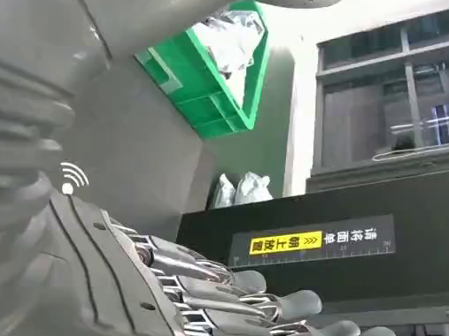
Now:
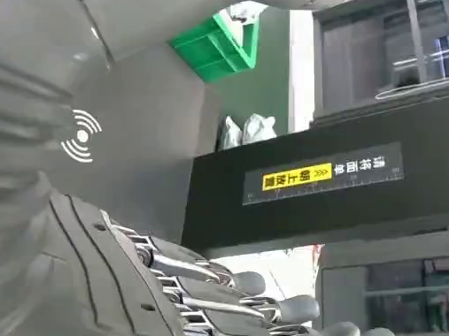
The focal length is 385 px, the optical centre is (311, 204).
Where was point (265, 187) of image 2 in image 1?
[252, 251]
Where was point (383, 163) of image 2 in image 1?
[374, 235]
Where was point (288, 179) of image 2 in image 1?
[276, 245]
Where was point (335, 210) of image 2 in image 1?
[322, 280]
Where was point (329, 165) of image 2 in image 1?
[319, 233]
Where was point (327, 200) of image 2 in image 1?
[315, 269]
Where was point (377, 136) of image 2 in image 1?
[371, 206]
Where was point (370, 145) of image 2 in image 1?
[363, 215]
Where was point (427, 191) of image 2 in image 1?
[418, 268]
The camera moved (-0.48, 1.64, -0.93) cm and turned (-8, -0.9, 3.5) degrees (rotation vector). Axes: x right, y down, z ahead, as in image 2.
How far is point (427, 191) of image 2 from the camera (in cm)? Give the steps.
In image 1: (418, 268)
Lens distortion: small
Without the rotation = (418, 268) rotated by (8, 0.9, -3.5) degrees = (425, 207)
Parallax in y = 207 - 191 = 16 px
Pixels from centre = 207 - 204 = 3 px
Depth = (focal length · move down - pixels from centre · move ahead) / parallax = (385 · 1.64 - 3 · (-0.93)) / 16 = (631.4 - (-2.79)) / 16 = 634.19 / 16 = 39.6 cm
